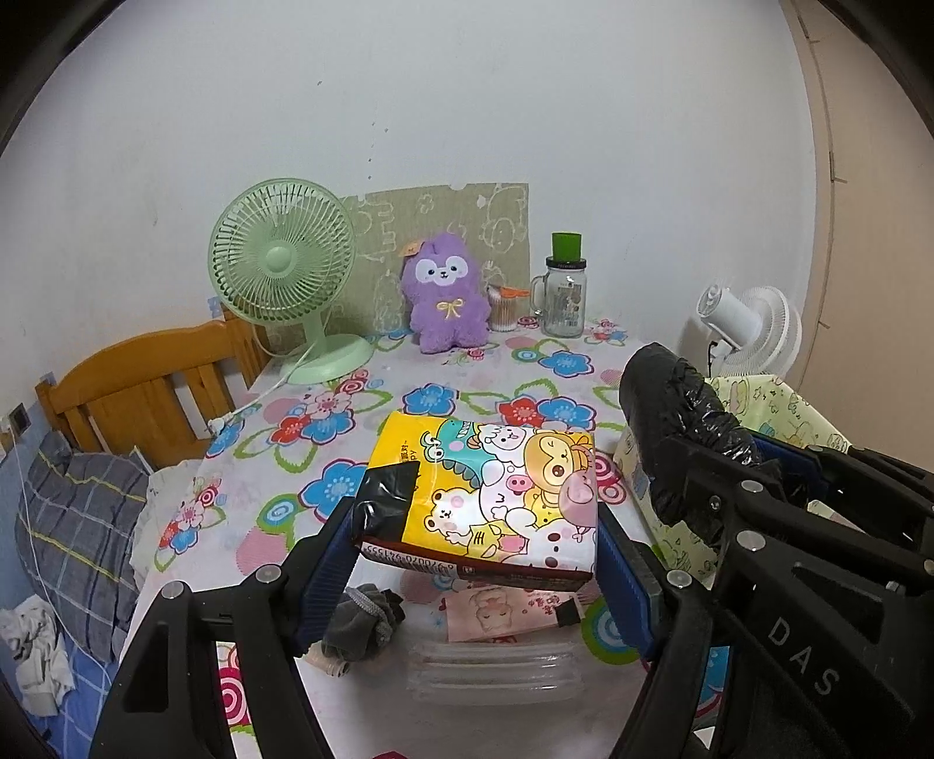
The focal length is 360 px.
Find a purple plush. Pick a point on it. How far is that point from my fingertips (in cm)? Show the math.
Where the fingertips would meet: at (470, 501), depth ≈ 13.1 cm
Purple plush: at (442, 275), depth ≈ 58.2 cm
Forward = object depth - fingertip depth = 58.2 - 13.1 = 45.1 cm
Right of the fingertips ≈ -4.8 cm
Down from the fingertips ≈ -26.1 cm
Straight-line distance = sqrt(forward^2 + right^2 + down^2) = sqrt(45.1^2 + (-4.8)^2 + (-26.1)^2) = 52.3 cm
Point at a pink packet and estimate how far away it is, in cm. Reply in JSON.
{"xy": [494, 609], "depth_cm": 21.9}
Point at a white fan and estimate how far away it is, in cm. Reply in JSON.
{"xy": [760, 327], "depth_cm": 62.5}
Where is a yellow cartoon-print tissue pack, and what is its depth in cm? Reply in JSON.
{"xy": [497, 504], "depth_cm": 10.4}
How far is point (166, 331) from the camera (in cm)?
56.5
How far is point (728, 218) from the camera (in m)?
0.68
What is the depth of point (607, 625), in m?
0.21
